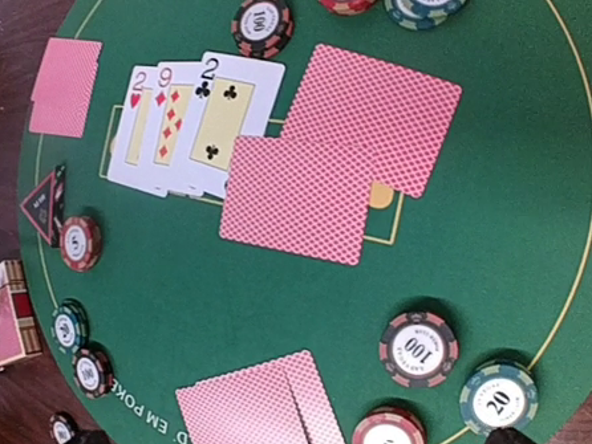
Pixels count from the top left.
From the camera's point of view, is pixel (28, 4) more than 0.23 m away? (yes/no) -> Yes.
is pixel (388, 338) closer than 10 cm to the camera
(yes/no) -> No.
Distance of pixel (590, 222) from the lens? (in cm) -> Its depth is about 18.7 cm.
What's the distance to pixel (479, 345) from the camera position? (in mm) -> The depth is 208 mm.
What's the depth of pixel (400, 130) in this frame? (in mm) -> That's 228 mm.
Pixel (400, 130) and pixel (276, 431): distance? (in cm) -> About 18.7 cm.
